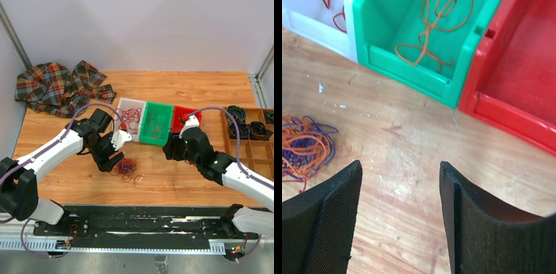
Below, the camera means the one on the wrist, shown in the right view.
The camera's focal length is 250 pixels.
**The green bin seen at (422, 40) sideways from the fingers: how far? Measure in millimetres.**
19 millimeters to the right.

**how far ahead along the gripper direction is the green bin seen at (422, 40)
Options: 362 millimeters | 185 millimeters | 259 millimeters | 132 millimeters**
185 millimeters

